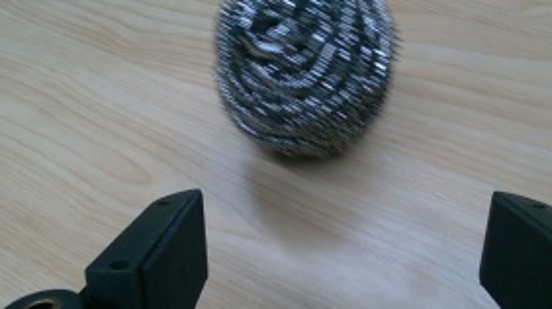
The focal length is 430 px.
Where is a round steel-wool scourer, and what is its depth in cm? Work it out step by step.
Position in the image: (304, 22)
Endpoints: (218, 62), (390, 62)
Span in the image = 390 - 218 = 172 px
Physical span ≈ 5.2 cm
Depth = focal length · physical span / span in the image = 430 · 5.2 / 172 = 13.0 cm
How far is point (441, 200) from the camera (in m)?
0.144
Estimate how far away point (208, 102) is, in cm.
17.3
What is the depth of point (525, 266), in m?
0.083
